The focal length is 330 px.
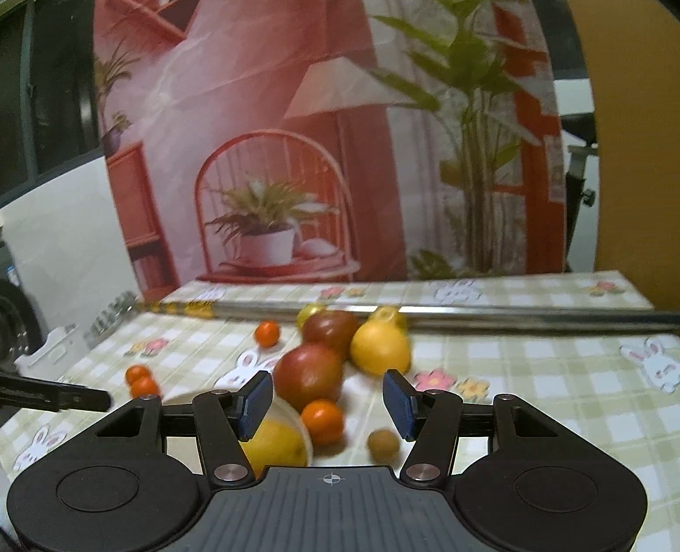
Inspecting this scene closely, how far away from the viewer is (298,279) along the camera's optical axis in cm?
82.3

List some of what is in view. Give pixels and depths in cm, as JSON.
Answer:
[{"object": "brown fruit", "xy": [382, 443], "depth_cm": 21.6}, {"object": "bowl", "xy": [292, 415], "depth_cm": 24.9}]

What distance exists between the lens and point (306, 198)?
741 mm

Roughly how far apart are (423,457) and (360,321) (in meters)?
0.355

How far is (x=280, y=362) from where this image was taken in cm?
28.8

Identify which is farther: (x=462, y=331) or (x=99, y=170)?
(x=99, y=170)

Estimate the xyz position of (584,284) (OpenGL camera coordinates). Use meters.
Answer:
(0.396, -0.005, -0.422)

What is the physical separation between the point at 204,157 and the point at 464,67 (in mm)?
649

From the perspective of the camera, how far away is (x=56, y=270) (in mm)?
1078

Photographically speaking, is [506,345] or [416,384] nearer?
[416,384]

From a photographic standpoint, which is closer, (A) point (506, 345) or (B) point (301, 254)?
(A) point (506, 345)

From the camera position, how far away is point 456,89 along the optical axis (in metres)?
0.575

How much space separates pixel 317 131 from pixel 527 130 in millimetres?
461

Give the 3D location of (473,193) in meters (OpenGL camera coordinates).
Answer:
(0.287, 0.180, -0.650)

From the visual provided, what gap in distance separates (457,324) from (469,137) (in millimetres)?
446

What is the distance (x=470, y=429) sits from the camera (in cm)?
7.8

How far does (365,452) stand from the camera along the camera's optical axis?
23.5 centimetres

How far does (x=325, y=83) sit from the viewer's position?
626 mm
